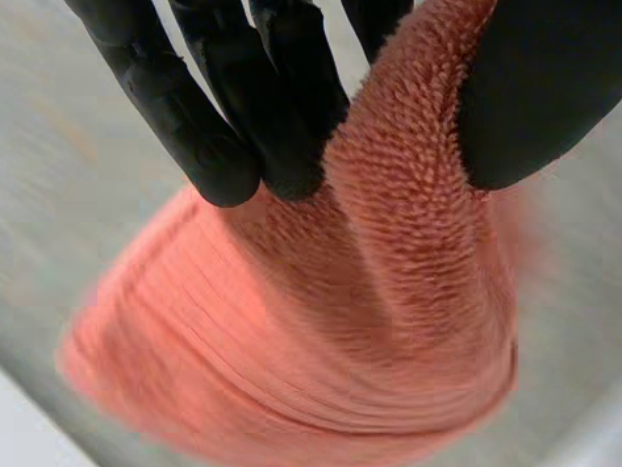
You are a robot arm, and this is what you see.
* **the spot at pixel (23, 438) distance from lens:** 21.6 inches.
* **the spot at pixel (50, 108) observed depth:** 22.2 inches.
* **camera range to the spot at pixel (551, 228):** 20.9 inches.
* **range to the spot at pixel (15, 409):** 21.8 inches.
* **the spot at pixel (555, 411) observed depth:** 21.0 inches.
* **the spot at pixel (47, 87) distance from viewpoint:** 22.3 inches.
